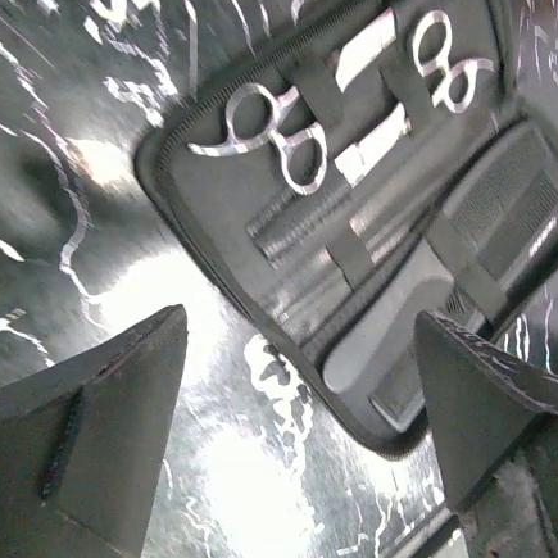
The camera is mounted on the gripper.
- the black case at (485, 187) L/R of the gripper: Right
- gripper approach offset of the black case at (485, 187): 14.2 cm
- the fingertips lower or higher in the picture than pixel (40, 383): Higher
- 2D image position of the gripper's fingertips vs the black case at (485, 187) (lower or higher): Lower
